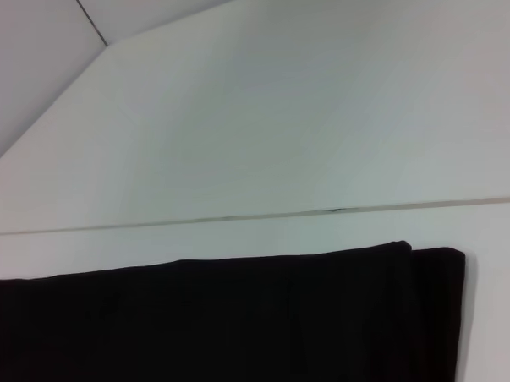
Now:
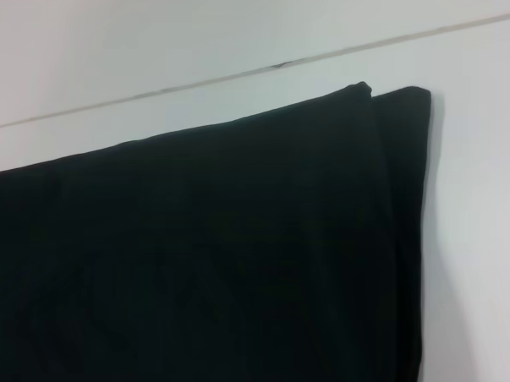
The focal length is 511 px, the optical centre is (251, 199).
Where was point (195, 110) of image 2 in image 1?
[252, 242]
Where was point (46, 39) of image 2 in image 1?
[117, 148]
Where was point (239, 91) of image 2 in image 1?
[295, 230]
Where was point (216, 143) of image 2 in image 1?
[271, 281]
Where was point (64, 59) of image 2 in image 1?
[133, 171]
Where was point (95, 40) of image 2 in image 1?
[162, 157]
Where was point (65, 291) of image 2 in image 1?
out of view
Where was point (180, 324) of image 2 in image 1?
out of view
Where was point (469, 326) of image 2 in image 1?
out of view
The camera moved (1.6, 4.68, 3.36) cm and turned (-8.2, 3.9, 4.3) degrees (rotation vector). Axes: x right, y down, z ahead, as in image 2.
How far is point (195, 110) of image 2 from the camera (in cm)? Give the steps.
In image 1: (252, 242)
Lens distortion: small
With the camera's turn undone = (252, 242) rotated by (8.2, -3.9, -4.3) degrees = (218, 170)
Shift in y = 170 - 110 = 60 px
Pixels from centre = 170 - 199 = -29 px
Depth = (focal length * move down - pixels from centre * move ahead) / shift = (511 * 4.68 - (-29) * 3.36) / 60 = (2391.48 - (-97.44)) / 60 = 2488.92 / 60 = 41.5 cm
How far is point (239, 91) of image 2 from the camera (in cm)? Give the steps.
In image 1: (295, 230)
Lens distortion: small
With the camera's turn undone = (295, 230) rotated by (8.2, -3.9, -4.3) degrees = (260, 155)
Shift in y = 155 - 91 = 64 px
Pixels from centre = 155 - 199 = -44 px
Depth = (focal length * move down - pixels from centre * move ahead) / shift = (511 * 4.68 - (-44) * 3.36) / 64 = (2391.48 - (-147.84)) / 64 = 2539.32 / 64 = 39.7 cm
